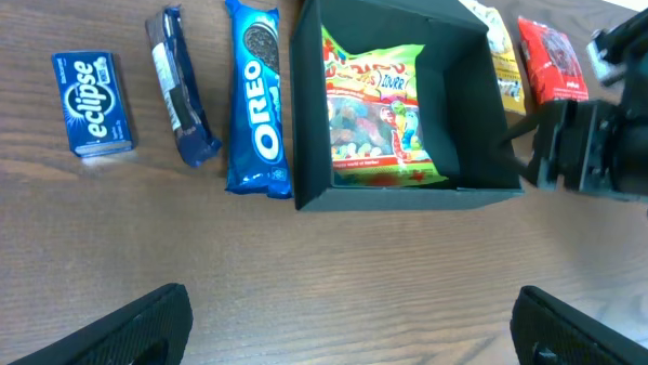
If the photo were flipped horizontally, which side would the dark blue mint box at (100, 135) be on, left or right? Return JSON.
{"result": "right"}
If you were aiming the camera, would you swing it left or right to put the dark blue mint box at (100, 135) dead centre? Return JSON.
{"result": "left"}
